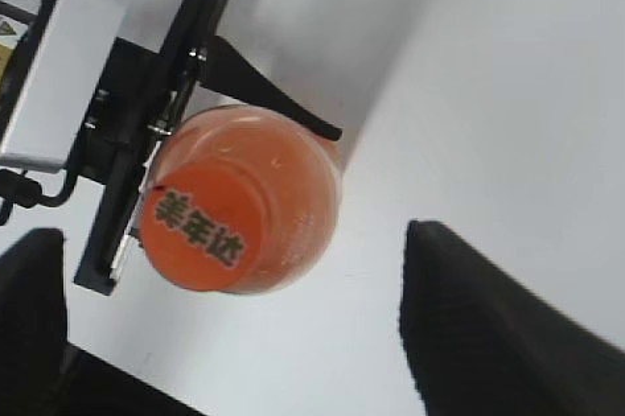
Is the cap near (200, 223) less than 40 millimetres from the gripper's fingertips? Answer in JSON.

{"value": true}

